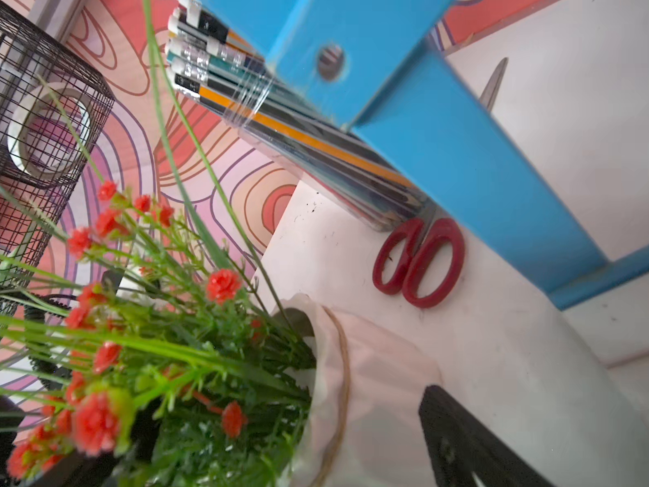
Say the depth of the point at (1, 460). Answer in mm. About 142 millimeters.
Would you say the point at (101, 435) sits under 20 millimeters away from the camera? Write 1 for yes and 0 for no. 0
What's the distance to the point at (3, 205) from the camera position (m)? Maybe 0.300 meters.
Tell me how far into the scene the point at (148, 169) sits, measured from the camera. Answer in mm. I'd estimate 396 millimeters.
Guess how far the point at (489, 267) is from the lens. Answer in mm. Roughly 163 millimeters from the viewpoint.
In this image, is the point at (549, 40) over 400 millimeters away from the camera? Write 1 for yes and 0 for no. 0
